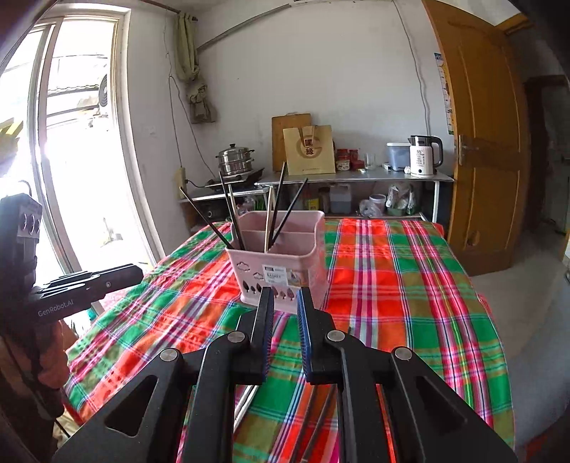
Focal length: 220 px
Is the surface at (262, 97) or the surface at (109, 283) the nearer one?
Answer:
the surface at (109, 283)
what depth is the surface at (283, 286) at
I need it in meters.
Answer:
approximately 0.33 m
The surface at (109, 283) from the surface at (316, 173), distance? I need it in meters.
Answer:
approximately 1.36 m
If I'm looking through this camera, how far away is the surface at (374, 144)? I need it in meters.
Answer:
approximately 1.39 m
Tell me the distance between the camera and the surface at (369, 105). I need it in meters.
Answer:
approximately 1.28 m
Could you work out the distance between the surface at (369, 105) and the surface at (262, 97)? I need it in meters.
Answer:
approximately 0.82 m
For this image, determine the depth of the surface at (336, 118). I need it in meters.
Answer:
approximately 1.40 m
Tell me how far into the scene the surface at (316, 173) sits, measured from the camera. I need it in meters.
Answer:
approximately 1.37 m
